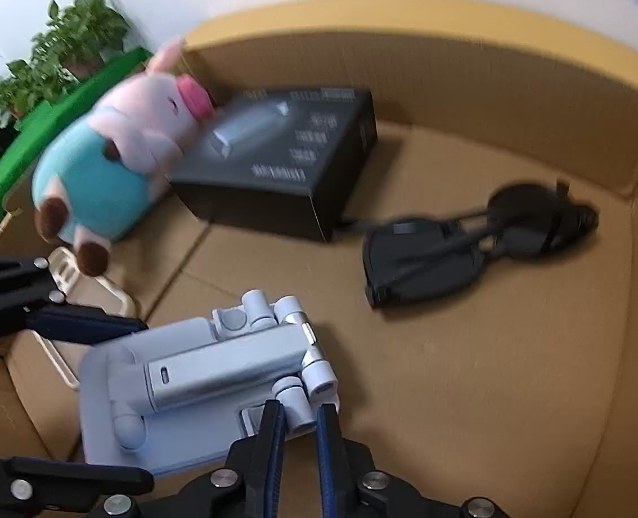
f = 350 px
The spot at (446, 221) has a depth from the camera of 18.1 cm.
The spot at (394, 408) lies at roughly 14.4 cm from the camera.
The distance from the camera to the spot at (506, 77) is 16.6 cm.
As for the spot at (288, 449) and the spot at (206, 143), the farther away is the spot at (206, 143).
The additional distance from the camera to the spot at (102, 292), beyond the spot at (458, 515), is 17.2 cm.
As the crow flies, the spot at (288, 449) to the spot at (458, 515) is 10.1 cm.
